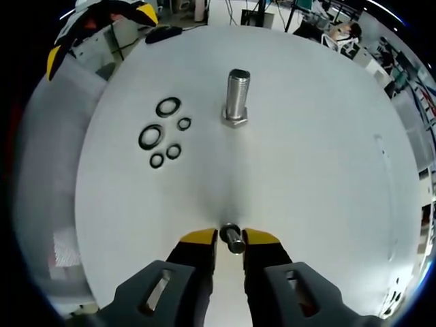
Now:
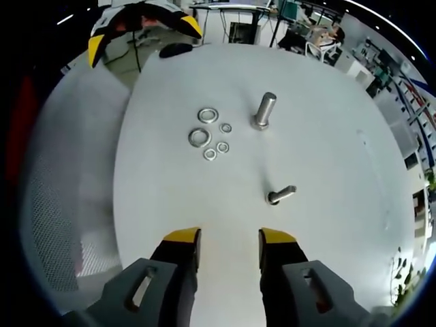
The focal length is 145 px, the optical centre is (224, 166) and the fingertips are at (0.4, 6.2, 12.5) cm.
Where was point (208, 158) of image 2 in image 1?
[153, 164]
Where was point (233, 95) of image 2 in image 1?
[208, 80]
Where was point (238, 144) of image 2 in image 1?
[197, 145]
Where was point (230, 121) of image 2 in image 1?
[193, 115]
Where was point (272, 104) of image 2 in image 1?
[245, 87]
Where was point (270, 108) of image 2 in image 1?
[244, 93]
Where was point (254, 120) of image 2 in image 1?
[225, 112]
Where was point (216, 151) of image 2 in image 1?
[165, 156]
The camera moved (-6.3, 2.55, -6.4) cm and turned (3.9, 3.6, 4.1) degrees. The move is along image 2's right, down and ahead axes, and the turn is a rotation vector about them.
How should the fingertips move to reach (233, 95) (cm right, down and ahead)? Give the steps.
In image 1: (208, 80)
Lens distortion: too large to triangulate
Depth by eye ≈ 26.2 cm
Right of the camera ≈ 1.8 cm
Down from the camera ≈ -14.0 cm
Offset = (right, down, depth) − fingertips = (1.8, -14.0, 26.2) − (0.4, 6.2, 12.5) = (1.4, -20.2, 13.7) cm
Between the fingers? no
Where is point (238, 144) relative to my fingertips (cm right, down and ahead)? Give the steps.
In image 1: (197, 145)
Lens distortion: small
With the camera's turn undone = (197, 145) rotated by (-3.9, -3.6, -4.1) degrees = (187, 157)
Parallax in x = 187 − 238 = -51 px
Pixels from centre = 187 − 224 = -37 px
Depth = (focal length × move right − pixels from centre × move ahead) / parallax = (145 × (-6.3) − (-37) × (-6.4)) / (-51) = (-913.5 − 236.8) / (-51) = -1150.3 / (-51) = 22.6 cm
Right of the camera ≈ 2.3 cm
Down from the camera ≈ -3.5 cm
Offset = (right, down, depth) − fingertips = (2.3, -3.5, 22.6) − (0.4, 6.2, 12.5) = (1.9, -9.7, 10.1) cm
Between the fingers? no
